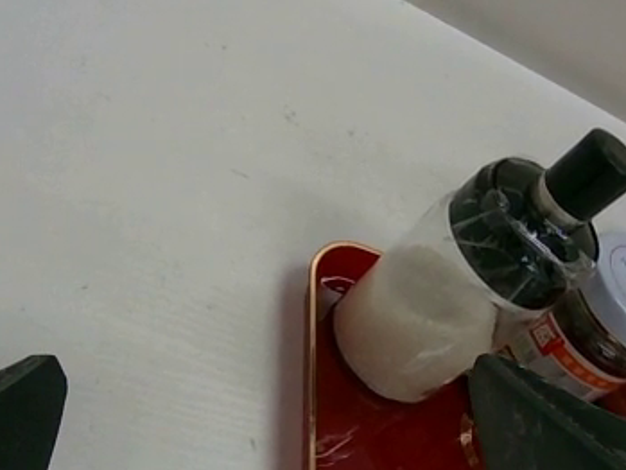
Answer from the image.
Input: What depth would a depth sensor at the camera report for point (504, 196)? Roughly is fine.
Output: Looking through the camera, point (504, 196) is about 10 inches away.
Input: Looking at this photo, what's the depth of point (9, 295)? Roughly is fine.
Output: Relative to the camera, point (9, 295) sits at a depth of 10 inches.
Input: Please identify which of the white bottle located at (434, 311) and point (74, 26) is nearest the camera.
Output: Of the white bottle located at (434, 311) and point (74, 26), nearest the camera position is the white bottle located at (434, 311).
